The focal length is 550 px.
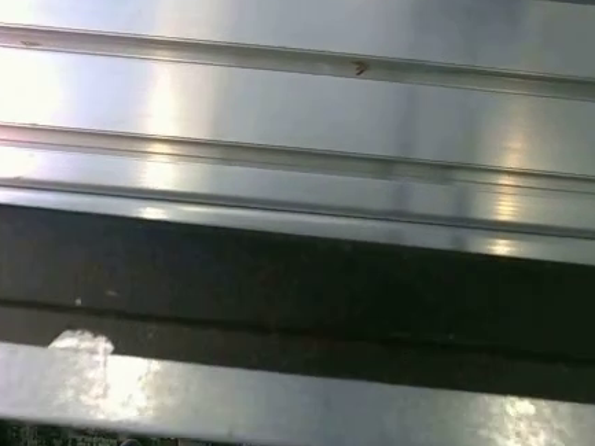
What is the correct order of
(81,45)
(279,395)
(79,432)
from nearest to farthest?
(279,395), (79,432), (81,45)

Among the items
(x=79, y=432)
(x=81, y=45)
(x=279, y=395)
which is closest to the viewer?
(x=279, y=395)

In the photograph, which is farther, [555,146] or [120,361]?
[555,146]

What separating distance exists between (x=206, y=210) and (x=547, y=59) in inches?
6.08

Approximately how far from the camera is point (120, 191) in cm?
22.1

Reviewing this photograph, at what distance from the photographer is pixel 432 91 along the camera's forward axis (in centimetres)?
22.7

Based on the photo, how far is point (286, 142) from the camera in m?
0.23

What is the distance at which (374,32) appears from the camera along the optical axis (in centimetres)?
22.6

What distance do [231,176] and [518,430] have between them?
0.18 metres

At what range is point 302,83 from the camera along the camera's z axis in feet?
0.74

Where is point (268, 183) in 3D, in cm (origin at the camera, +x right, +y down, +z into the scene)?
(-1.2, -1.6, 22.4)

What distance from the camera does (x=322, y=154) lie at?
227mm

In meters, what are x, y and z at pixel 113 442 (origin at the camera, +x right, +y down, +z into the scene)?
(-0.067, 0.081, 0.195)

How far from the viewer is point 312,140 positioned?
0.23 metres

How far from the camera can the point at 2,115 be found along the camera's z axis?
21.8 centimetres

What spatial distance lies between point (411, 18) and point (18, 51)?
15.9 cm

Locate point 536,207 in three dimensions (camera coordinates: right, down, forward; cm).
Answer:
(10.0, -0.6, 22.6)

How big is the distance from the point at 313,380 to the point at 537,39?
223 millimetres

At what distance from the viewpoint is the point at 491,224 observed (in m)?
0.23

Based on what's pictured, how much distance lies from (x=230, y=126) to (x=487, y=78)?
109 millimetres

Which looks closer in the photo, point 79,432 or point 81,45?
point 79,432

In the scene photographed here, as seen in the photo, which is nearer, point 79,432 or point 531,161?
point 79,432

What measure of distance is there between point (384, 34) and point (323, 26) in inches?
0.99
